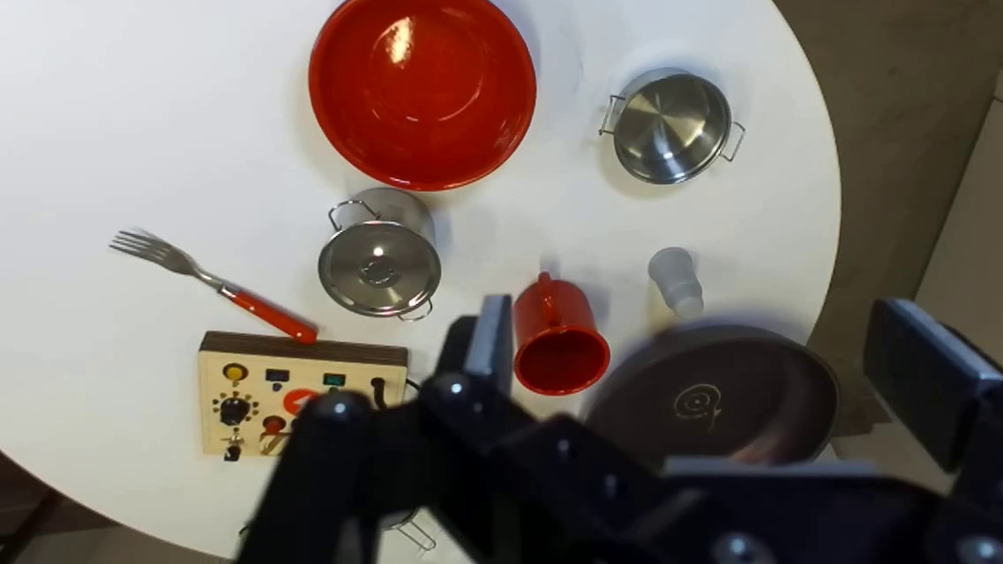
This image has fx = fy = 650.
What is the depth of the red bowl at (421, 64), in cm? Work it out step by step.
Actual span: about 16.4 cm
Opposite edges: (309, 84), (535, 84)
Apparent span = 535 - 309 = 226 px
Distance from the camera = focal length * actual span / apparent span = 650 * 16.4 / 226 = 47.2 cm
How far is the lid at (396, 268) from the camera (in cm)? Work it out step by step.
Actual span: about 9.8 cm
Opposite edges: (318, 268), (440, 268)
Apparent span = 440 - 318 = 122 px
Distance from the camera = focal length * actual span / apparent span = 650 * 9.8 / 122 = 52.2 cm
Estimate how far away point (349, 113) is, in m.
0.501
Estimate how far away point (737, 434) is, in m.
0.813
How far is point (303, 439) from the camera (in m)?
0.101
